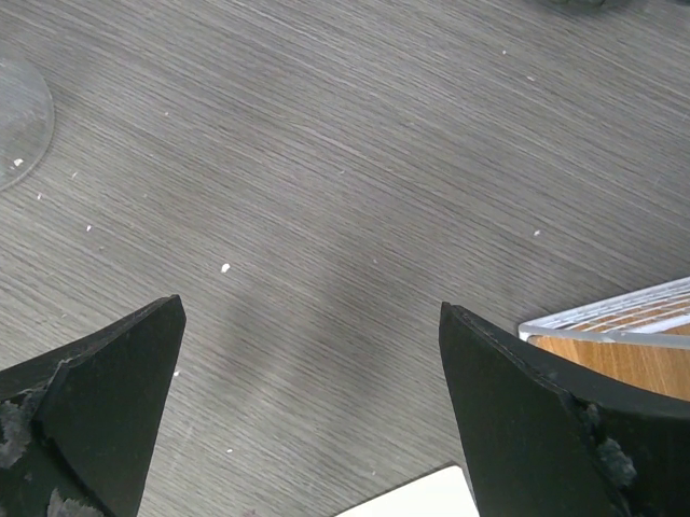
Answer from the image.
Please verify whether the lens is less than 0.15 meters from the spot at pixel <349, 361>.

No.

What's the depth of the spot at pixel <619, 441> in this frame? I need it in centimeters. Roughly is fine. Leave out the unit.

6

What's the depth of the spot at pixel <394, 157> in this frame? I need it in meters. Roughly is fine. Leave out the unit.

0.27

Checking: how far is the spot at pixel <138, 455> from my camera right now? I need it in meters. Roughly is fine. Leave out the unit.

0.11

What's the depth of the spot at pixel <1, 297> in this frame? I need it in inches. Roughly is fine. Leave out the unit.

10

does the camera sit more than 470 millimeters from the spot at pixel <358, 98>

No.

